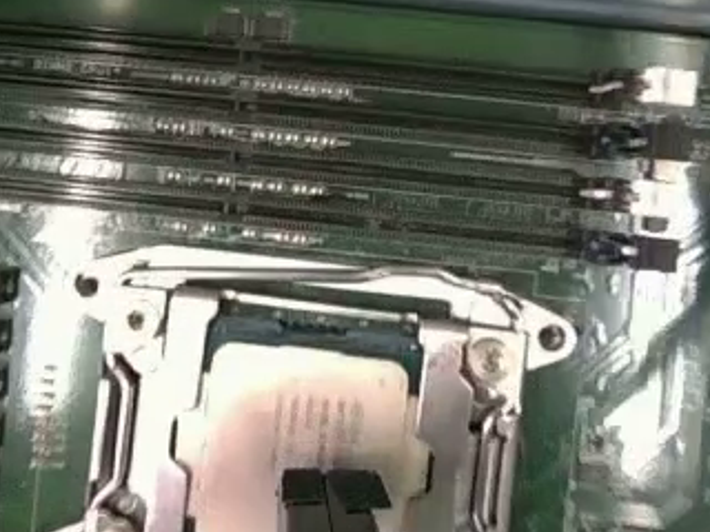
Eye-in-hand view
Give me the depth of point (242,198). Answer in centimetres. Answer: Around 17.8 centimetres
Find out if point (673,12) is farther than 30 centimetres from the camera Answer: No
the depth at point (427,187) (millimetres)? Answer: Around 179 millimetres
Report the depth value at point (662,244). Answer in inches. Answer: Around 6.7 inches
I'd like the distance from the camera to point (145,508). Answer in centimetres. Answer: Around 18.0 centimetres
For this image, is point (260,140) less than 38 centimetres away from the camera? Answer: Yes
